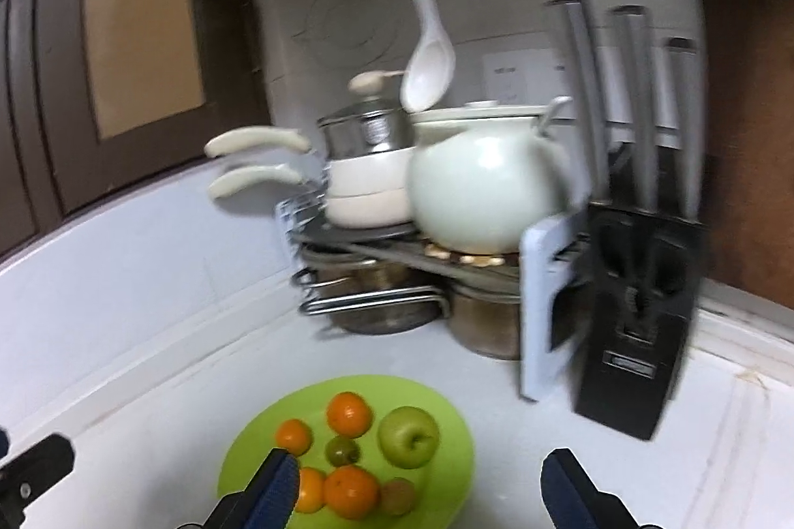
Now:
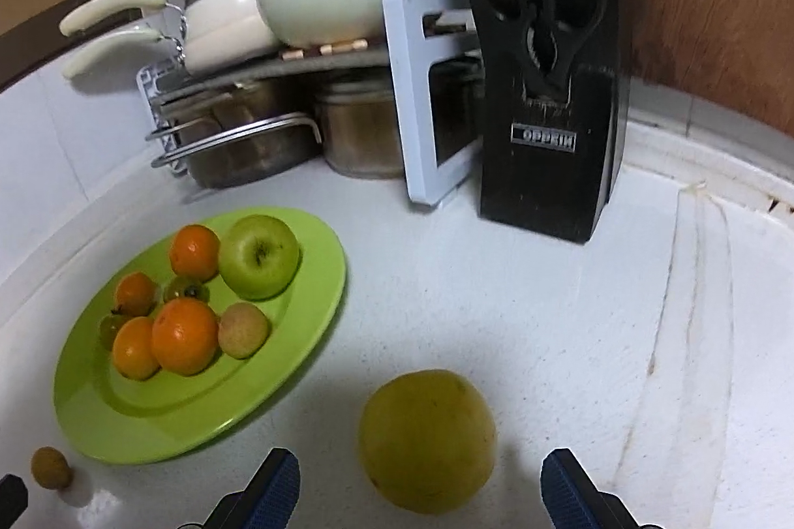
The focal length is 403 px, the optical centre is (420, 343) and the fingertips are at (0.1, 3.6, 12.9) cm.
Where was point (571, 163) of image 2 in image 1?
[648, 383]
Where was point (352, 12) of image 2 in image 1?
[493, 234]
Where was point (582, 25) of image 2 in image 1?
[671, 294]
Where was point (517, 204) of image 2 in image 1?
[602, 408]
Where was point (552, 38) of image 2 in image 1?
[647, 298]
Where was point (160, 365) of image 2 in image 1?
[324, 505]
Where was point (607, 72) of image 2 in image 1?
[683, 318]
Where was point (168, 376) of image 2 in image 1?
[329, 514]
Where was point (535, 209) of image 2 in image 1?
[616, 413]
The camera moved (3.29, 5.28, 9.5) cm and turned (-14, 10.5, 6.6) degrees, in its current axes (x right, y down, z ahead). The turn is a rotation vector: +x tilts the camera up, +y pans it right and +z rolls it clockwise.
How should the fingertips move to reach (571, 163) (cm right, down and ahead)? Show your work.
In image 1: (648, 383)
Lens distortion: too large to triangulate
Depth ≈ 21.7 cm
Right of the camera ≈ 9.3 cm
Down from the camera ≈ -11.0 cm
Offset = (right, down, depth) − fingertips = (9.3, -11.0, 21.7) − (0.1, 3.6, 12.9) = (9.2, -14.6, 8.8) cm
Between the fingers? no
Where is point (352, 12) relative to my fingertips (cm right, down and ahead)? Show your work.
In image 1: (493, 234)
Lens distortion: too large to triangulate
Depth ≈ 19.7 cm
Right of the camera ≈ -4.5 cm
Down from the camera ≈ -22.0 cm
Offset = (right, down, depth) − fingertips = (-4.5, -22.0, 19.7) − (0.1, 3.6, 12.9) = (-4.6, -25.6, 6.8) cm
Between the fingers? no
